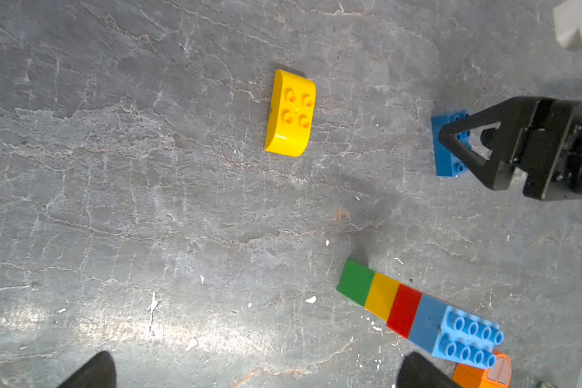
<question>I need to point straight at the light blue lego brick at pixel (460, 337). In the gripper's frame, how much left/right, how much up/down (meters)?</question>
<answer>0.134 meters right / 0.078 meters down.</answer>
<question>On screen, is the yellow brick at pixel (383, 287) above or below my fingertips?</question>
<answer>Above.</answer>
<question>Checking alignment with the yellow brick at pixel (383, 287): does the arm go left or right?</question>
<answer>Right.</answer>
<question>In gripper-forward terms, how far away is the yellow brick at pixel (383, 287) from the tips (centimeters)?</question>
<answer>12.7 centimeters.</answer>
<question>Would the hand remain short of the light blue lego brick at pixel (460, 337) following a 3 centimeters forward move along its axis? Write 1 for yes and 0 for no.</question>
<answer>1</answer>
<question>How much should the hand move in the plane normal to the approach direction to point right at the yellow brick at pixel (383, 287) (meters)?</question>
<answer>0.106 meters right / 0.090 meters down.</answer>
